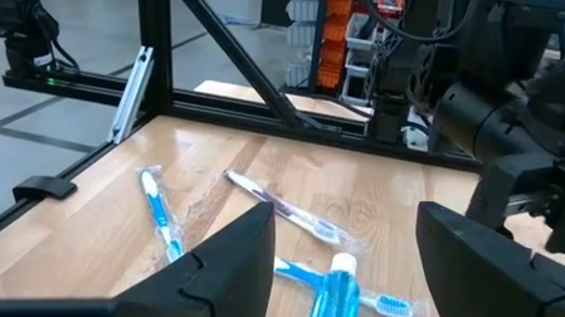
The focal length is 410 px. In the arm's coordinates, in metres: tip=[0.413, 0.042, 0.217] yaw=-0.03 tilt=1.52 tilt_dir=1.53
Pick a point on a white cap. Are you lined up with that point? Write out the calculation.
White cap: pixel (345, 263)
Where the gripper would land, going straight down: below the picture
Error right in the picture ≈ 0.044 m
Error up in the picture ≈ 0.198 m
Picture right, in the arm's axes = (cos(yaw), sin(yaw)) = (cos(-0.03), sin(-0.03)) = (1.000, -0.030)
Picture up, in the arm's axes = (-sin(yaw), cos(yaw)) = (0.030, 1.000)
Move = error right × picture right + error up × picture up = 0.044 × (1.000, -0.030) + 0.198 × (0.030, 1.000) = (0.050, 0.197) m
Target = tip + move = (0.413, 0.042) + (0.050, 0.197) = (0.463, 0.239) m
Length of the move = √(0.050² + 0.197²) = 0.203 m
Lined up (within 0.02 m)? 0.203 ≥ 0.02, so no
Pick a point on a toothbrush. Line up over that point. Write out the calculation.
Toothbrush: pixel (389, 307)
Where the gripper would land, going straight down: below the picture
Error right in the picture ≈ 0.081 m
Error up in the picture ≈ 0.167 m
Picture right, in the arm's axes = (cos(yaw), sin(yaw)) = (cos(-0.03), sin(-0.03)) = (1.000, -0.030)
Picture up, in the arm's axes = (-sin(yaw), cos(yaw)) = (0.030, 1.000)
Move = error right × picture right + error up × picture up = 0.081 × (1.000, -0.030) + 0.167 × (0.030, 1.000) = (0.086, 0.165) m
Target = tip + move = (0.413, 0.042) + (0.086, 0.165) = (0.499, 0.207) m
Length of the move = √(0.086² + 0.165²) = 0.186 m
Lined up before the move (within 0.02 m)? 0.186 ≥ 0.02, so no
